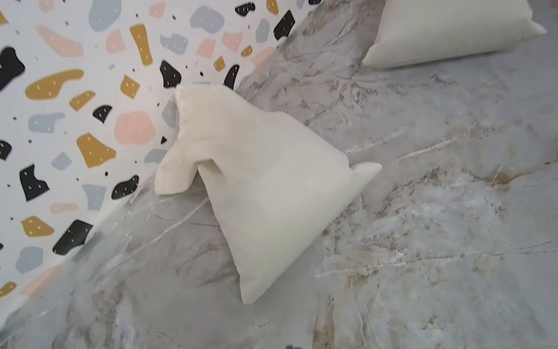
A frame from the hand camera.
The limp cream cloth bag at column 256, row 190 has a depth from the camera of 28.4 centimetres.
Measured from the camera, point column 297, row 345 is 27.9 centimetres away.
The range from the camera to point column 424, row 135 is 37.4 centimetres.
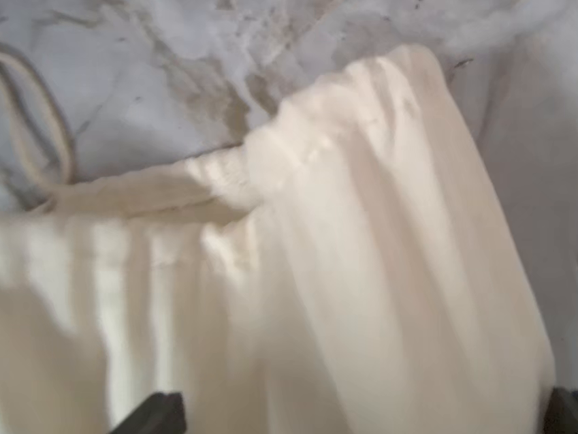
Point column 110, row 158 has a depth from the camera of 15.3 centimetres.
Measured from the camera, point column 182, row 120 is 14.7 centimetres away.
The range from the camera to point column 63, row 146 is 15.6 centimetres.
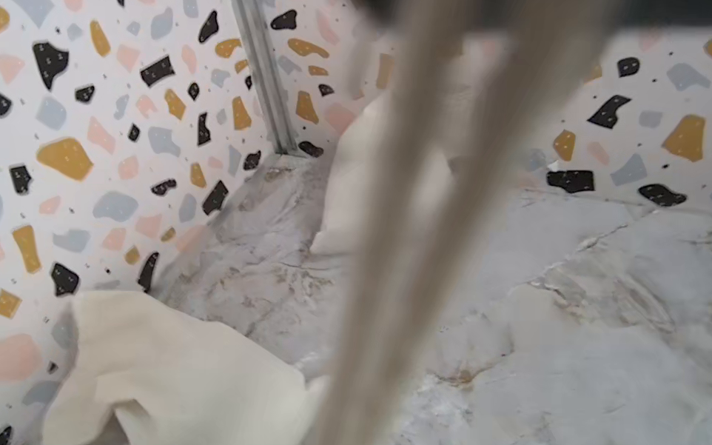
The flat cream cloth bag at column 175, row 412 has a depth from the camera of 36.7 centimetres.
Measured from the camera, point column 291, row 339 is 52.4 centimetres away.
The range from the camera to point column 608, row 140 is 64.2 centimetres.
